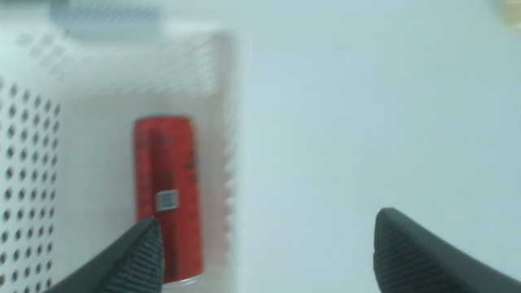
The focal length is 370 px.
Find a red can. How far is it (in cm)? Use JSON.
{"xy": [167, 194], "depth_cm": 28.4}
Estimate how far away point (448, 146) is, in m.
0.410
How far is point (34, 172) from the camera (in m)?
0.307
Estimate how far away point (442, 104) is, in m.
0.418
